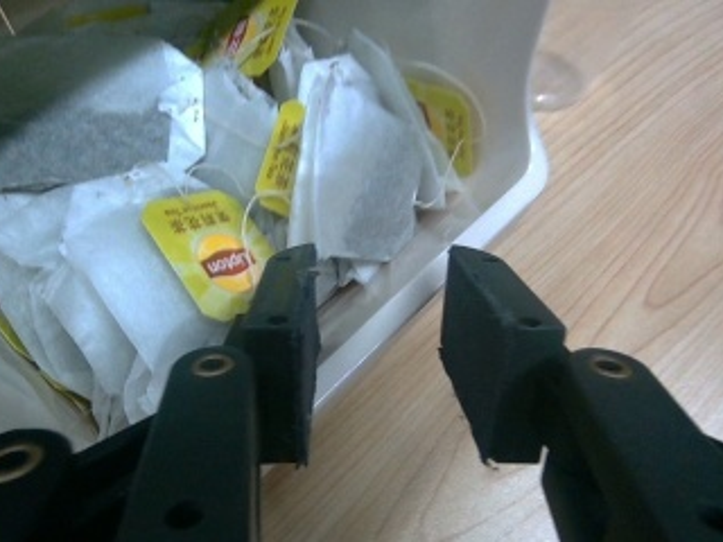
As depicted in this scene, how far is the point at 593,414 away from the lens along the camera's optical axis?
0.063m

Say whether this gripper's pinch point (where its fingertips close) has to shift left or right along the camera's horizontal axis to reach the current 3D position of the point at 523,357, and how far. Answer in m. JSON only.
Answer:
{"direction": "right", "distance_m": 0.021}

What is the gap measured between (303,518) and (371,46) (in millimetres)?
139

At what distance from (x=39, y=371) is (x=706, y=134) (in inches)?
10.99

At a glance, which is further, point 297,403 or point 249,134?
point 249,134

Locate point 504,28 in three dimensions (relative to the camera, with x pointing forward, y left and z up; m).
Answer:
(0.113, -0.033, 0.056)

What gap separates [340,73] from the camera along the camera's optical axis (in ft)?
0.431

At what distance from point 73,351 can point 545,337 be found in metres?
0.095

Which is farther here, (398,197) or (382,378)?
(382,378)

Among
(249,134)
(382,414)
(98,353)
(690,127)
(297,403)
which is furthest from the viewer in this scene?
(690,127)

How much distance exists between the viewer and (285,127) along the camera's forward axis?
0.386 feet

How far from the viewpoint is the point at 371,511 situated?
146 millimetres

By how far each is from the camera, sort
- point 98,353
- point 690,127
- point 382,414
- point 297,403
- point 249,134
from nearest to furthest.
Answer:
point 297,403 → point 98,353 → point 249,134 → point 382,414 → point 690,127

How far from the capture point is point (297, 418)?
0.253 ft

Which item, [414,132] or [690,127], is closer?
[414,132]

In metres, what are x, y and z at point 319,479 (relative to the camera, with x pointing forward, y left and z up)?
(0.150, 0.013, -0.064)

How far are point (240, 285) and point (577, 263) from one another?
0.140m

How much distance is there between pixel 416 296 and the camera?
11.3 cm

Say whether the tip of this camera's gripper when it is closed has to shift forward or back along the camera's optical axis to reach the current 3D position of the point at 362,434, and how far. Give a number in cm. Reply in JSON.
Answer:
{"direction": "forward", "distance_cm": 4.3}

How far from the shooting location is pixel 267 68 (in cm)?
12.9

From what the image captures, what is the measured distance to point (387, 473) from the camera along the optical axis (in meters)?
0.152

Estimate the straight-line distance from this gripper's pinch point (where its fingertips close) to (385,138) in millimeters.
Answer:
46

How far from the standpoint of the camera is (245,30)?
0.138 m

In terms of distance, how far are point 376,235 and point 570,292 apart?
9.5cm

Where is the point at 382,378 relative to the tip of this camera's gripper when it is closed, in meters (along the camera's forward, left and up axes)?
(0.053, -0.003, -0.029)

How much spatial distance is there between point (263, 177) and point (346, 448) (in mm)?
89

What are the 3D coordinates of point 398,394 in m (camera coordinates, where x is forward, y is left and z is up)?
(0.164, -0.012, -0.041)
